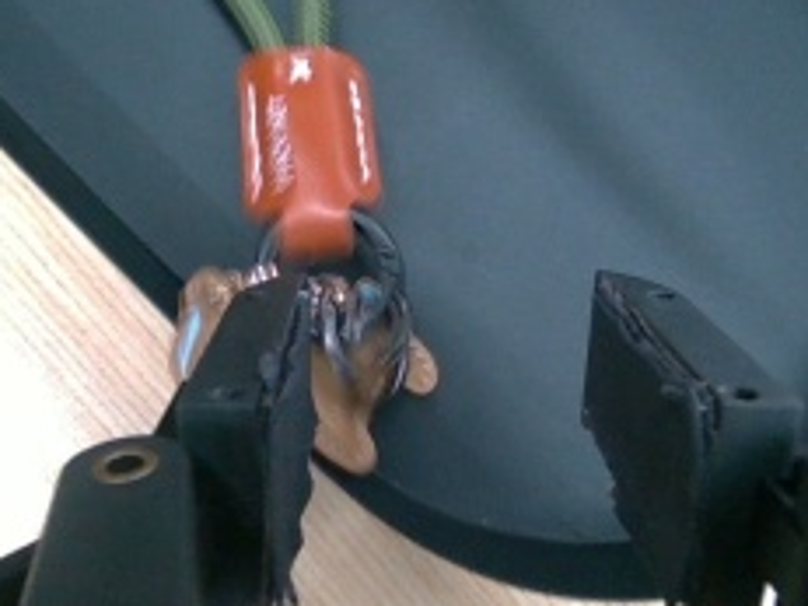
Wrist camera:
> Am I right that the orange leather tag is wider than 1 cm?
yes
> Give me the depth of the dark tray. In cm, please. Roughly is fine. Reply in plain English.
17 cm, roughly.
> need distance the dark tray at x=690, y=57 to the orange leather tag at x=313, y=176
In cm, please. Roughly is fine. Reply in plain English.
About 9 cm, straight-line.
> Estimate how far from the lens the orange leather tag is. In cm, please. Roughly is fine. Reply in plain English.
15 cm or so.
> length the orange leather tag please
In cm, please. Roughly is fine. Reply in plain English.
close to 4 cm
